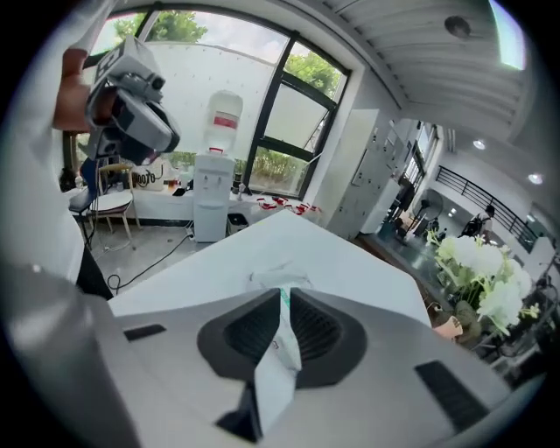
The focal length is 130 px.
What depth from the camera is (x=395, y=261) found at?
68.05 inches

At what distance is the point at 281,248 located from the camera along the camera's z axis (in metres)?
0.382

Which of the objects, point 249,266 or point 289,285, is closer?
point 289,285

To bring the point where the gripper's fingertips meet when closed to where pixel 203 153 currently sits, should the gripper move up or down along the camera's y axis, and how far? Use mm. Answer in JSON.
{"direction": "up", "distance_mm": 561}

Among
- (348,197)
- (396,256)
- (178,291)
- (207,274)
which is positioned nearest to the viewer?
(178,291)

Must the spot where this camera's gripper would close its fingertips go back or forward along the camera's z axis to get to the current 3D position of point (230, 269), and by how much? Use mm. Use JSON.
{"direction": "forward", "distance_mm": 153}

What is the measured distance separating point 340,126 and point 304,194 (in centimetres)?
112.9

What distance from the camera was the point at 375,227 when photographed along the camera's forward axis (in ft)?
7.128

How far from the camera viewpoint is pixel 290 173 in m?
1.945

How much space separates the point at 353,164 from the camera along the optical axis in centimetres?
131.5

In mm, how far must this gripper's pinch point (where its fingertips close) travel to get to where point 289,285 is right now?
148

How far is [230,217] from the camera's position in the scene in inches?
57.04

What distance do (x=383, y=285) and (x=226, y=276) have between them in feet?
1.585

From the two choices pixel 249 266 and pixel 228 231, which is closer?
pixel 249 266

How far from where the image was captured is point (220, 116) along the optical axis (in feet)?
2.413

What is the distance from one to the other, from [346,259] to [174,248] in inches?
54.36

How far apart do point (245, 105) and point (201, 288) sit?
1.695 metres

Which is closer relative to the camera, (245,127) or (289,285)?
(289,285)

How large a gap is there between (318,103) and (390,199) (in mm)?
1869

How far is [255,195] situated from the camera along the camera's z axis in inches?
66.40

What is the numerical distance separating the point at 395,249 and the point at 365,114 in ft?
7.802

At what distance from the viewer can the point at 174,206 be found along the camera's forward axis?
3.615 feet

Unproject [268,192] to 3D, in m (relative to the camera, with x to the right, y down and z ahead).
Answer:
(-0.243, -0.431, 1.872)

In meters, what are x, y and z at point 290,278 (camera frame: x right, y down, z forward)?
(0.010, 0.115, 0.251)

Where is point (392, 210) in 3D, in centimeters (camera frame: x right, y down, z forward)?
(247.3, -25.8, 252.8)

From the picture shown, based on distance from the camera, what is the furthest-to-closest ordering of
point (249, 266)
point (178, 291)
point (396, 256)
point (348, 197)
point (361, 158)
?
1. point (396, 256)
2. point (348, 197)
3. point (361, 158)
4. point (249, 266)
5. point (178, 291)

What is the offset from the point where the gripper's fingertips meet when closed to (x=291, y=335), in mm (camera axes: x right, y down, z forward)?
(17, 109, 46)
